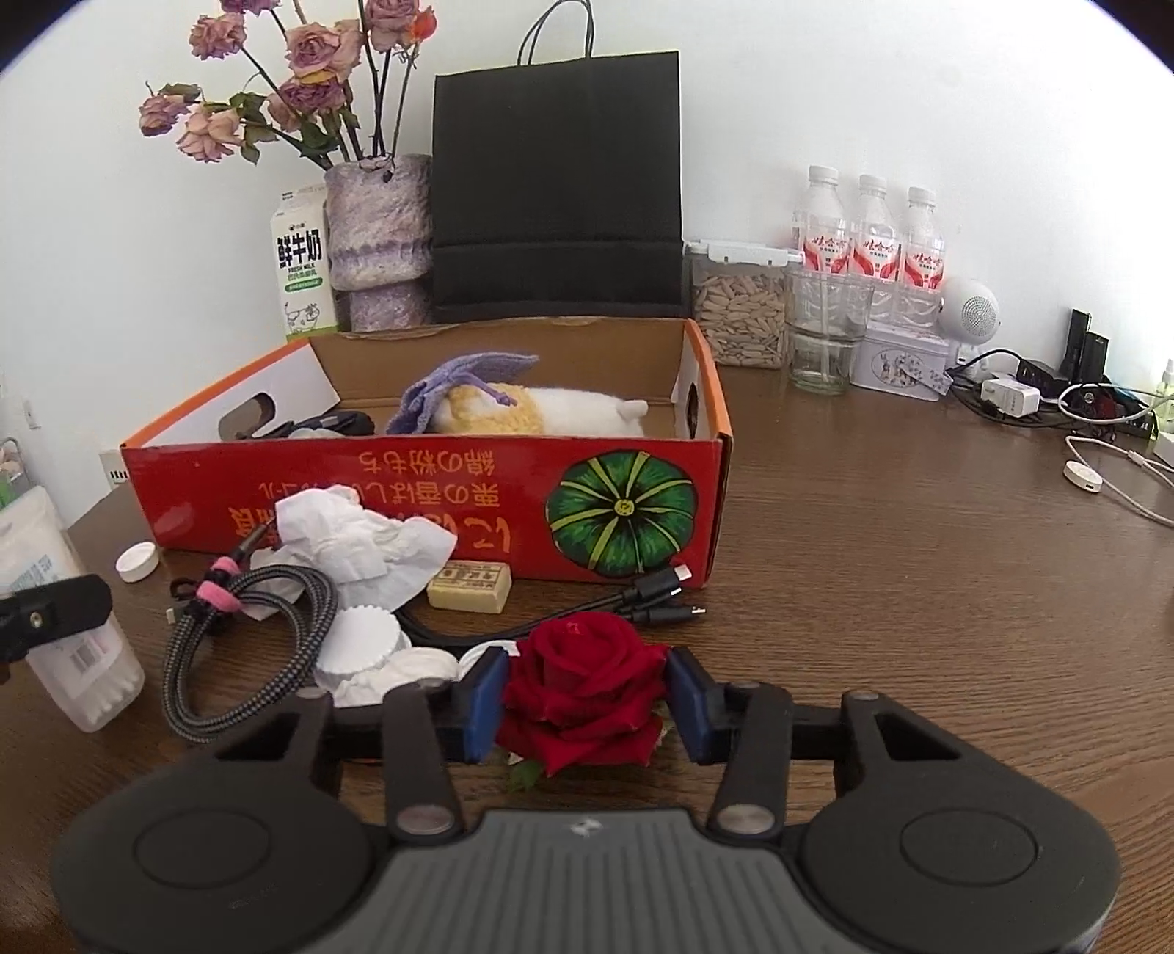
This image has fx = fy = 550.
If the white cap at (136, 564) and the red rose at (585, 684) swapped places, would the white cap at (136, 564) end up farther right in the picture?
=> yes
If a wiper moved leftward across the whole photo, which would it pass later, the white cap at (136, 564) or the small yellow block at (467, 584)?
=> the white cap
